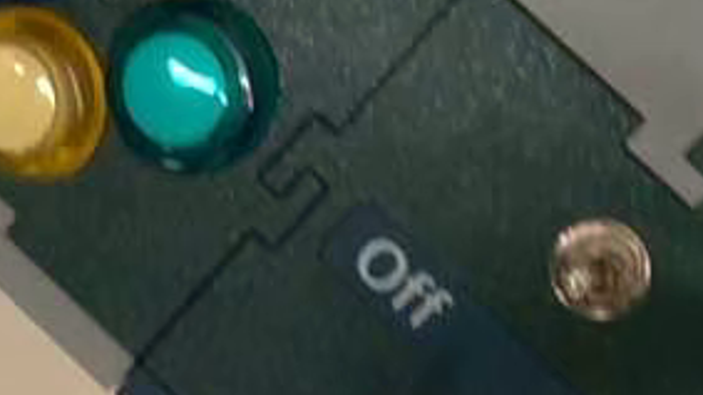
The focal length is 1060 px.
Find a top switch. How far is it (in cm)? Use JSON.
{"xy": [599, 269], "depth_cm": 18.0}
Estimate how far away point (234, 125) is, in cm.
18.6
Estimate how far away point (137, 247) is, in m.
0.202
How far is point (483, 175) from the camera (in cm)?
18.1
